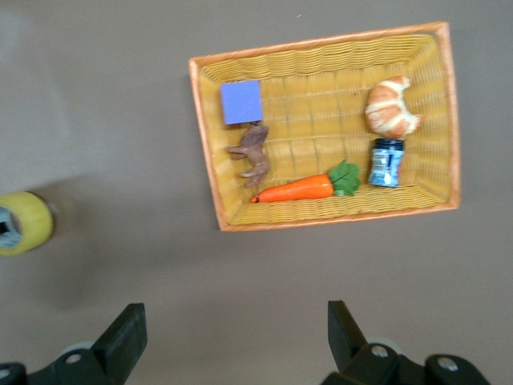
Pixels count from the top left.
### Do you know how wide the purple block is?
about 6.2 cm

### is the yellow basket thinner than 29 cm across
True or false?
false

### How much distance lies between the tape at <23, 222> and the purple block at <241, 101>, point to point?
about 43.6 cm

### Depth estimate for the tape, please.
about 53.9 cm

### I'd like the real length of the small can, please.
about 7.6 cm

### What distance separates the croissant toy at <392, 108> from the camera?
about 48.7 cm

